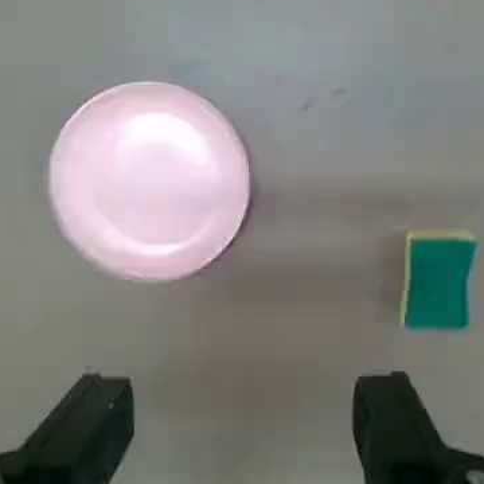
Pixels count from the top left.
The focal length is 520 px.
(1) If I flick the sponge sideways toward whichever left-or-right border of the image is closest, does it go right or left?
Solution: right
(2) If a crop mistakenly cut the sponge out of the photo, which half was kept, left or right?
Solution: left
